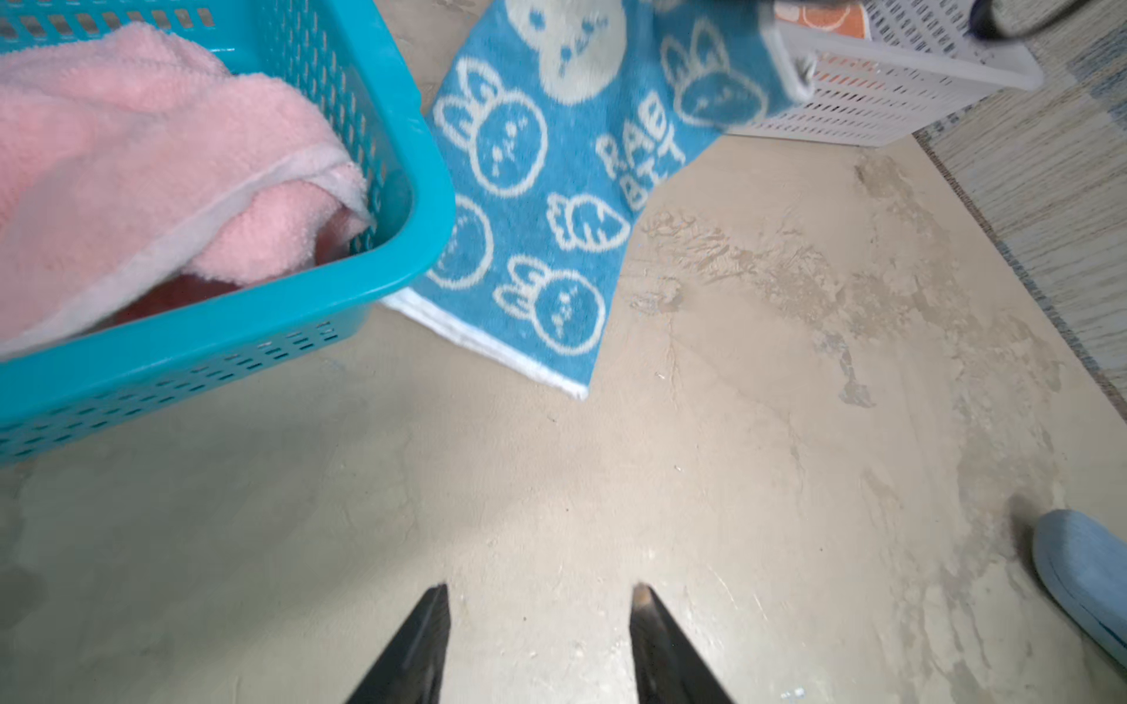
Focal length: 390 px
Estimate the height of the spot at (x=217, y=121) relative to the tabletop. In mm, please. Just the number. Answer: 120
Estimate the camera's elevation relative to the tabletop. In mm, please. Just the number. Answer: 212
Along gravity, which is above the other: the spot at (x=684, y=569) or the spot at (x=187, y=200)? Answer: spot at (x=187, y=200)
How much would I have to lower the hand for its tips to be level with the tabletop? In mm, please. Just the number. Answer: 109
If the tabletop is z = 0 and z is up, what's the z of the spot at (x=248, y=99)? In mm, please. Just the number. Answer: 119
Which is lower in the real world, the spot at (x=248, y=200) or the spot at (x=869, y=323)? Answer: spot at (x=869, y=323)
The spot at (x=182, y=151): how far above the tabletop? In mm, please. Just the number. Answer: 119
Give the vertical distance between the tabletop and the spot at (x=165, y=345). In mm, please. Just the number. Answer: 106
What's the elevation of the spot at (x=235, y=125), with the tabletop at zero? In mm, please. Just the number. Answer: 119
